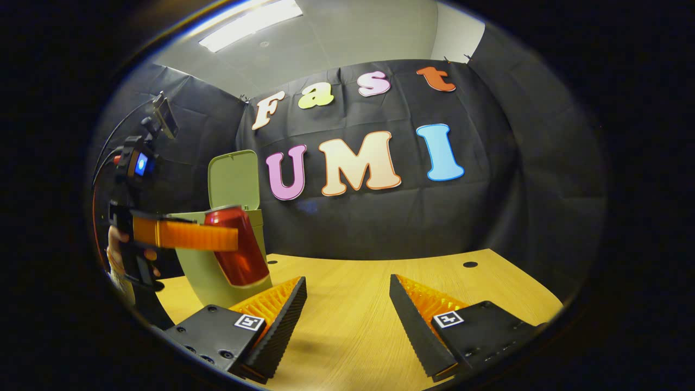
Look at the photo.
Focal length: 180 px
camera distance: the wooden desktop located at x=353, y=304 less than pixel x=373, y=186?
Yes
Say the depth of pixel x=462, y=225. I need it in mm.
Approx. 625 millimeters
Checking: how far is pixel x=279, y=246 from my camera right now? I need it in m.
Approx. 0.976 meters
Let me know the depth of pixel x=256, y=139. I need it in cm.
Approx. 107.3 centimeters
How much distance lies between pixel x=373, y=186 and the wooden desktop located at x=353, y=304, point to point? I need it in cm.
Approx. 55.5 centimeters
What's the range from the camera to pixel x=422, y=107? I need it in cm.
Approx. 68.4 centimeters
